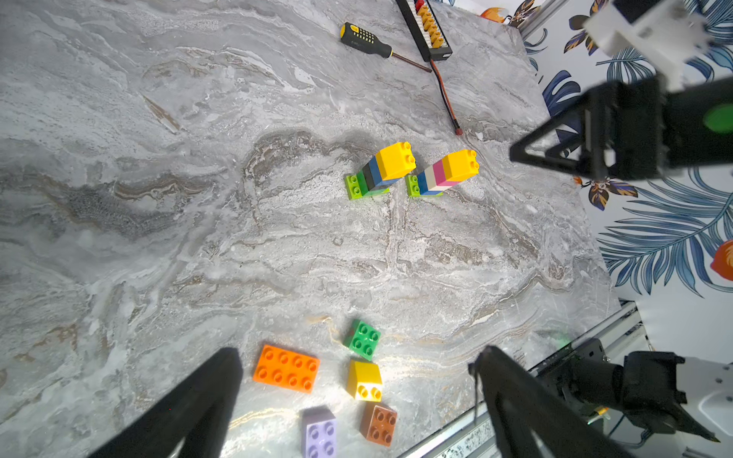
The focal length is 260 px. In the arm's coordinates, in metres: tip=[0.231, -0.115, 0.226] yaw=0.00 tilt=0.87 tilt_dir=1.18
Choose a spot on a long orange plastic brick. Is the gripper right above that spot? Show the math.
Long orange plastic brick: pixel (286, 369)
Spot straight below the gripper: (278, 324)
Gap right in the image: about 0.010 m
Gap up in the image: about -0.041 m
Image right, in the arm's axes = (cos(yaw), sin(yaw)) = (cos(0.00), sin(0.00)) = (1.000, 0.000)
Image up, in the arm's axes = (-sin(yaw), cos(yaw)) = (0.000, 1.000)
Move = gap right * image right + gap up * image up = 0.010 * (1.000, 0.000) + (-0.041) * (0.000, 1.000) = (0.010, -0.041) m
Goal = tip + move = (0.231, -0.115) + (0.010, -0.041) = (0.241, -0.156) m
Distance to move = sqrt(0.010^2 + (-0.041)^2) = 0.042 m
Lined up (within 0.02 m)? 0.042 >= 0.02, so no
